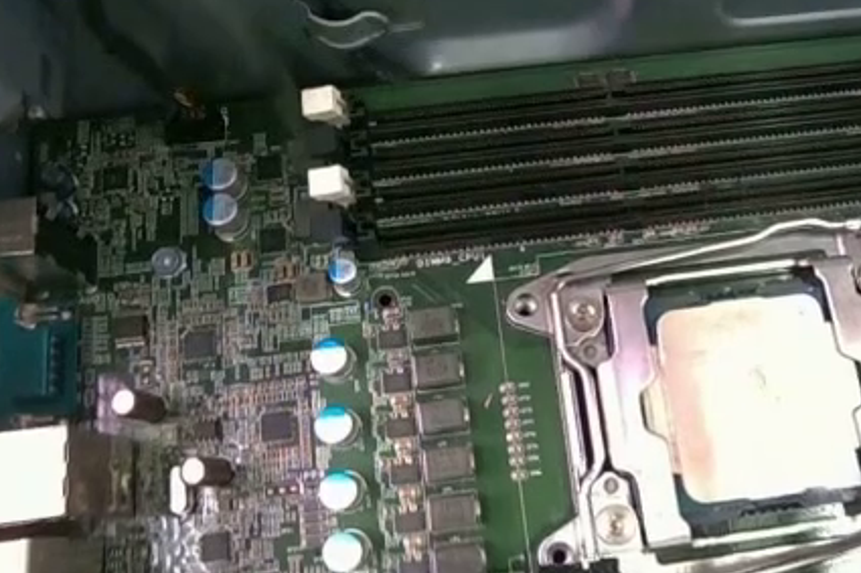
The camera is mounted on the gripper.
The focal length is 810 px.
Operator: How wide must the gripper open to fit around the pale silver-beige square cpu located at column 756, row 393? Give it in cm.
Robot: 4.5
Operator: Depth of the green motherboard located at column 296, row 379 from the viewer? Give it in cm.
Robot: 18.1
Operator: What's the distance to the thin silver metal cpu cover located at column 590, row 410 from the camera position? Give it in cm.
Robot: 17.7
